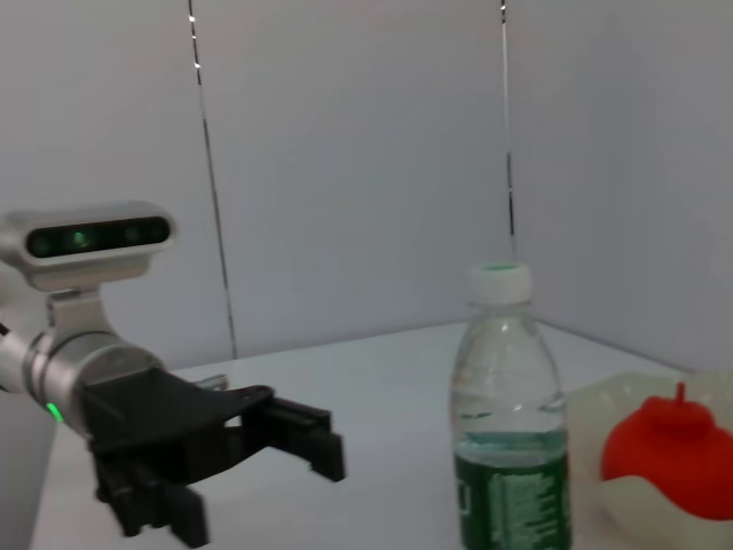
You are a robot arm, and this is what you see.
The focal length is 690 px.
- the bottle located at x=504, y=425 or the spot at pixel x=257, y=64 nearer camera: the bottle located at x=504, y=425
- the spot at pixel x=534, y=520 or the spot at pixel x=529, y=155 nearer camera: the spot at pixel x=534, y=520
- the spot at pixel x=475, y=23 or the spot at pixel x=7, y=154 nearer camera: the spot at pixel x=7, y=154
